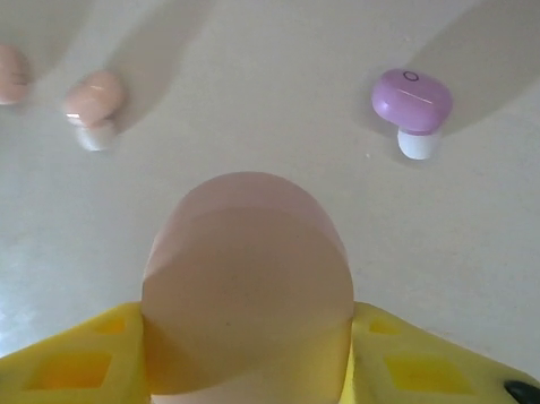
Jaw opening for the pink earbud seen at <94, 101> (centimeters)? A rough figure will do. 2 cm
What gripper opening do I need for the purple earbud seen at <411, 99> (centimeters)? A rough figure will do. 2 cm
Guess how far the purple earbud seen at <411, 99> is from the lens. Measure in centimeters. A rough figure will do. 12 cm
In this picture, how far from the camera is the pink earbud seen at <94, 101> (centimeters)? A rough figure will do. 14 cm
